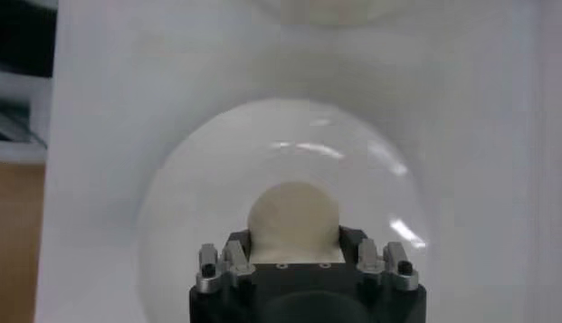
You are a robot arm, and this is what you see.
Estimate, in the real 3D scene, the distance from the point at x=4, y=111 to the point at x=300, y=87. In mm, please. Tell me briefly.
Answer:
Around 829 millimeters, point to point.
I need the actual distance from the point at x=250, y=72 to the point at x=108, y=196, not the on-screen one. In mm, please. Tell me briefly.
Answer:
I'd say 206 millimeters.
quick q: the point at x=4, y=111 under 500 millimeters from the cam? Yes or no?
Answer:
No.
In this picture, how far from the camera is the point at x=250, y=72 in mm? Tell me briefly.
Answer:
The camera is 351 millimeters from the point at x=250, y=72.
What's the z-distance of the point at x=110, y=88 from the camera in mm? Tell me briefly.
Answer:
321 millimeters or so.
Give me the range from the camera to the point at x=300, y=87. In mm, please. Tell me briefly.
Answer:
Roughly 362 millimeters from the viewpoint.
How far apart, point to point, are the point at x=281, y=133 and the point at x=110, y=88 in mm? Tell me briefly.
Answer:
190 millimeters or so.
I want to know how far the point at x=108, y=196 is from the camera. In mm, please. Tell me briefly.
Answer:
Around 315 millimeters.
